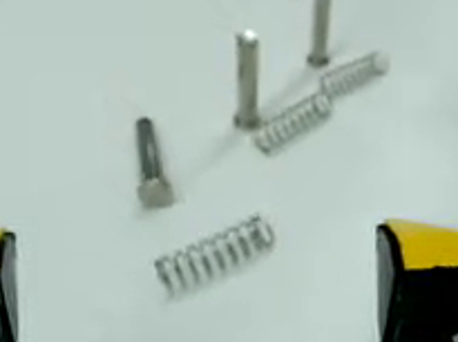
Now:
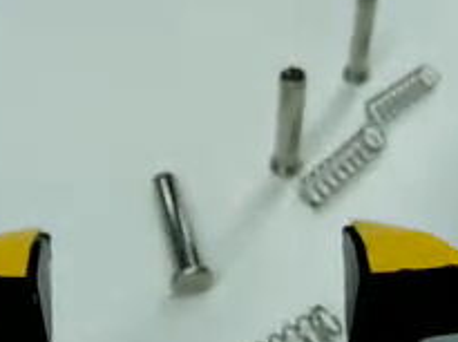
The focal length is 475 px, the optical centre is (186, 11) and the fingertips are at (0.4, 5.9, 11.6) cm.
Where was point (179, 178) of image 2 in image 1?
[155, 122]
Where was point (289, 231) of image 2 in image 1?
[243, 167]
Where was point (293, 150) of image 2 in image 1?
[252, 108]
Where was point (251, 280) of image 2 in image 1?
[205, 198]
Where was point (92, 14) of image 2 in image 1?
[100, 9]
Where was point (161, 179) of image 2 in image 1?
[141, 123]
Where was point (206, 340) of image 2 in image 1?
[161, 239]
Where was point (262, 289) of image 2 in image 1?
[213, 205]
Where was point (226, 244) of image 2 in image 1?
[190, 175]
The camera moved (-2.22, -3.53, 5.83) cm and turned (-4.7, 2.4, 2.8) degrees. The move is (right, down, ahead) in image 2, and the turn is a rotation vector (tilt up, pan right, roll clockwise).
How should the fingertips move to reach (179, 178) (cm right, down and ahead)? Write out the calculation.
Same point in image 1: (155, 122)
Lens distortion: small
Without the rotation = (155, 122) rotated by (4.7, -2.4, -2.8) degrees = (140, 84)
Parallax in y = 84 − 178 = -94 px
Pixels from centre = 84 − 11 = 73 px
Depth = (focal length × move down − pixels from centre × move ahead) / parallax = (475 × (-3.53) − 73 × 5.83) / (-94) = (-1676.75 − 425.59) / (-94) = -2102.34 / (-94) = 22.4 cm
Right of the camera ≈ -0.4 cm
Down from the camera ≈ 8.2 cm
Offset = (right, down, depth) − fingertips = (-0.4, 8.2, 22.4) − (0.4, 5.9, 11.6) = (-0.8, 2.3, 10.8) cm
Between the fingers? no
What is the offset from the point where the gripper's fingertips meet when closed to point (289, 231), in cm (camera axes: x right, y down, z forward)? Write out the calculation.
Same point in image 1: (243, 167)
Lens distortion: too large to triangulate
Depth by eye ≈ 18.7 cm
Right of the camera ≈ 4.5 cm
Down from the camera ≈ 9.5 cm
Offset = (right, down, depth) − fingertips = (4.5, 9.5, 18.7) − (0.4, 5.9, 11.6) = (4.1, 3.6, 7.1) cm
Between the fingers? no
